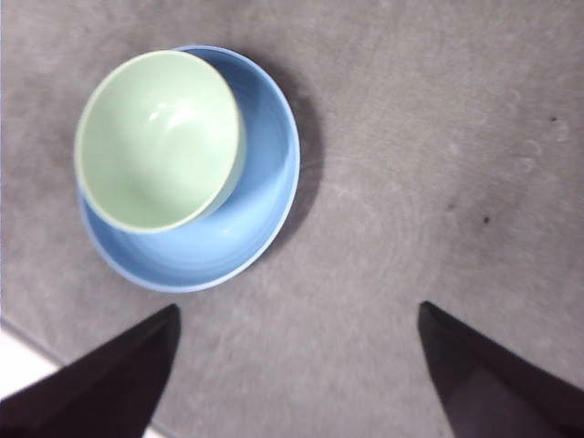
After a quarter turn to the left, which edge would the green bowl at (161,134) be closer to, the bottom or top?
A) top B) bottom
B) bottom
In standard image coordinates, is the x value of the blue plate at (199,255) greater than half the image width?
A) no B) yes
A) no
Suppose the picture is shown in a mirror. Does the green bowl at (161,134) then appear on the left?
A) no B) yes
A) no
